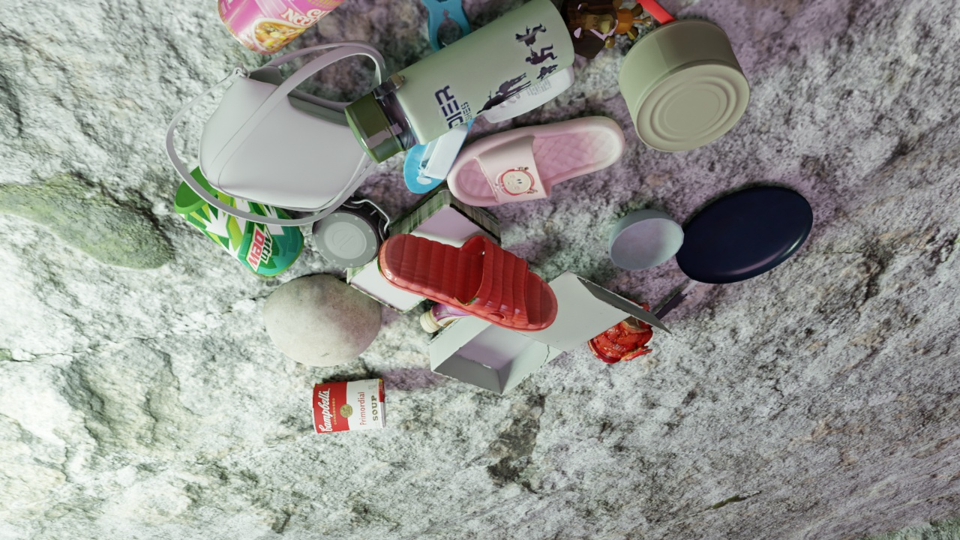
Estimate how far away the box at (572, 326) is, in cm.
106.6
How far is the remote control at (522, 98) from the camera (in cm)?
76.8
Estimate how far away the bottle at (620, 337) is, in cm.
111.0
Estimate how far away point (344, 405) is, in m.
1.144
